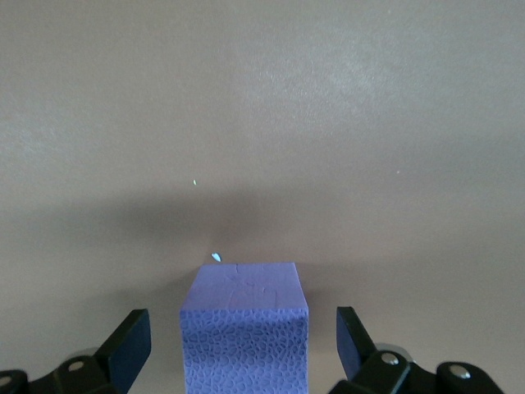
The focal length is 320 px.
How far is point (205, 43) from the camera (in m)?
0.180
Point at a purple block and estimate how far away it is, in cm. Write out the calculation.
Position in the image: (244, 311)
Endpoints: (181, 328), (307, 328)
Apparent size = 307 - 181 = 126 px
Actual size ~ 5.7 cm
Distance from the camera = focal length * actual size / apparent size = 320 * 5.7 / 126 = 14.5 cm
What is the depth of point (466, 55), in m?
0.184
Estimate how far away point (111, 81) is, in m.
0.182
